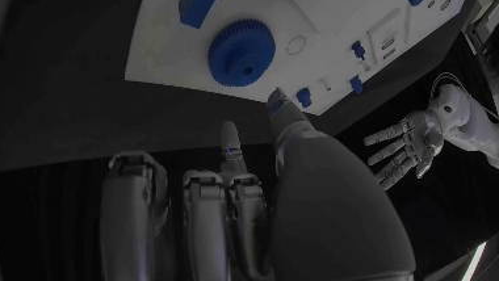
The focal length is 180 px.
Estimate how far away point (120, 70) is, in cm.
11.3
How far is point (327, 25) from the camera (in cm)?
14.4
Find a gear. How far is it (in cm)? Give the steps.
Position in the image: (240, 49)
Edge pixels: (215, 79), (267, 27)
Apparent size = sqrt((267 - 215)**2 + (79 - 27)**2) = 74 px
Physical size ~ 5.7 cm
Depth = focal length * physical size / apparent size = 180 * 5.7 / 74 = 13.9 cm
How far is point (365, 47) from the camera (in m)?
0.226
